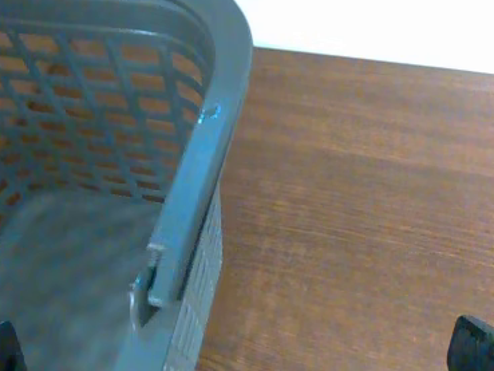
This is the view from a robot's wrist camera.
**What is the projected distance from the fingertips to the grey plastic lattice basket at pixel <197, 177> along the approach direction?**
about 8.5 cm

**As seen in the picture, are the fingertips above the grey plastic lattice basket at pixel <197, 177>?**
no

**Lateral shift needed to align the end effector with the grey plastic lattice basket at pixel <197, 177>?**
1.6 cm to the left

